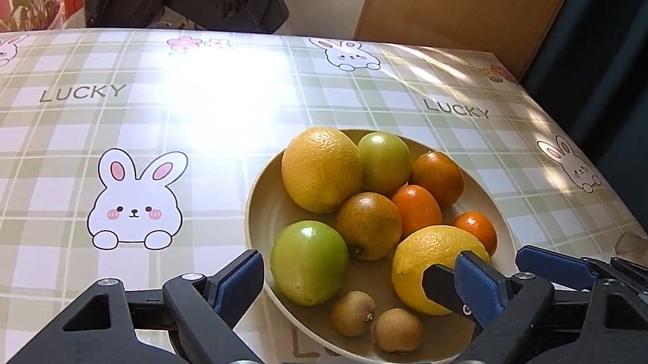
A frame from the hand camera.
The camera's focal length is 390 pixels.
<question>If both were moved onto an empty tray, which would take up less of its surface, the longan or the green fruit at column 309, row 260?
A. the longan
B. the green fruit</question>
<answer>A.</answer>
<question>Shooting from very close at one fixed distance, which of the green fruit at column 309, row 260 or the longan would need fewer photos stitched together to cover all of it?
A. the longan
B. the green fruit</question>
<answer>A.</answer>
